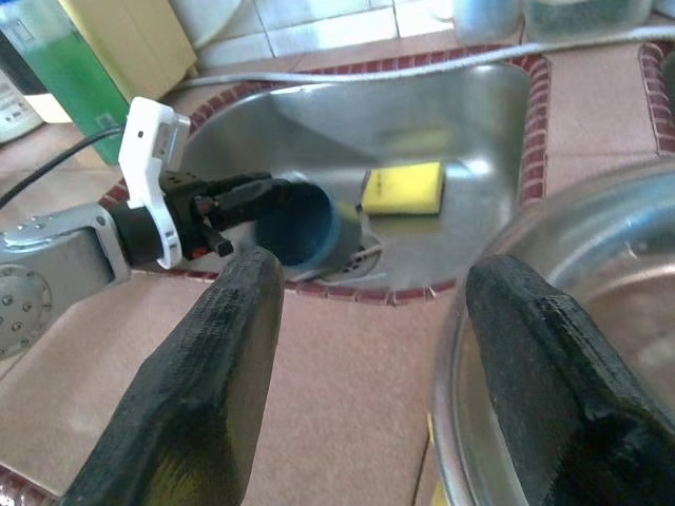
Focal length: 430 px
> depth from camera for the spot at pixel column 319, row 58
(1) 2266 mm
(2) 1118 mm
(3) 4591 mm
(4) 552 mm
(4)
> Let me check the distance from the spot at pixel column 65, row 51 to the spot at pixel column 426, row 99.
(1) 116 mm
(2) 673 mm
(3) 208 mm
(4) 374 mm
(4)
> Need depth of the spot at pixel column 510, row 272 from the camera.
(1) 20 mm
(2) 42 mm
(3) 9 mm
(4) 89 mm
(4)
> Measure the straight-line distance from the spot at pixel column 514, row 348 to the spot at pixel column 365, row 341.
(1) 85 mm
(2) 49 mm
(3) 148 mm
(3)
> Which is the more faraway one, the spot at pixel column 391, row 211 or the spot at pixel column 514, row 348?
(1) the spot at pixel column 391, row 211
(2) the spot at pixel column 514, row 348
(1)
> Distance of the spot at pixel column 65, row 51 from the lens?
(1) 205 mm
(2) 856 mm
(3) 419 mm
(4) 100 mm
(3)
